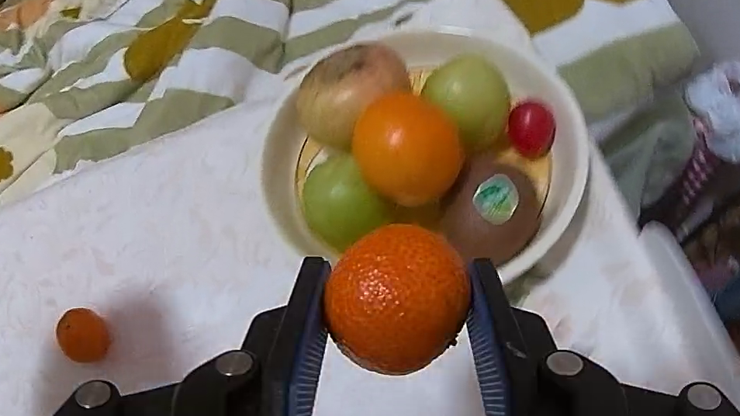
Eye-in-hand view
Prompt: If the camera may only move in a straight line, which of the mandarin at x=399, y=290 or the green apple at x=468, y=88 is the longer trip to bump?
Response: the green apple

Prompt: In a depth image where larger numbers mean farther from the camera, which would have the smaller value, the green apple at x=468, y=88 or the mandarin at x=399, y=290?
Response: the mandarin

